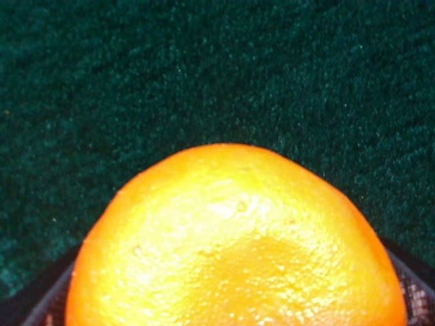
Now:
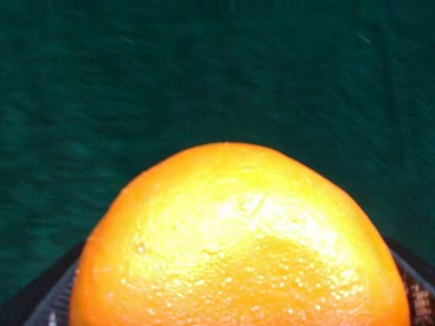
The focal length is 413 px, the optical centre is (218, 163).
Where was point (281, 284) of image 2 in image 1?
moved
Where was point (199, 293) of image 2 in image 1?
moved
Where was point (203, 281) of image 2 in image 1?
moved
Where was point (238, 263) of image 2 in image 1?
moved
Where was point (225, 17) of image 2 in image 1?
out of view
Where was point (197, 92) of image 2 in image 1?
out of view
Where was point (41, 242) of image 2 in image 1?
out of view
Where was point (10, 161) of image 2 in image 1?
out of view
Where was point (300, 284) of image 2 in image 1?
moved
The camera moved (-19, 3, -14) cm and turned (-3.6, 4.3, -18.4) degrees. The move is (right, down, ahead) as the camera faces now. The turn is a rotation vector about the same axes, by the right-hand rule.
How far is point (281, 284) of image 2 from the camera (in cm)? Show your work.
Same point in image 1: it moved, so can't triangulate
Depth by eye ~ 7.5 cm
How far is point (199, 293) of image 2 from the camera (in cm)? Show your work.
Same point in image 1: it moved, so can't triangulate
Depth by eye ~ 7.3 cm
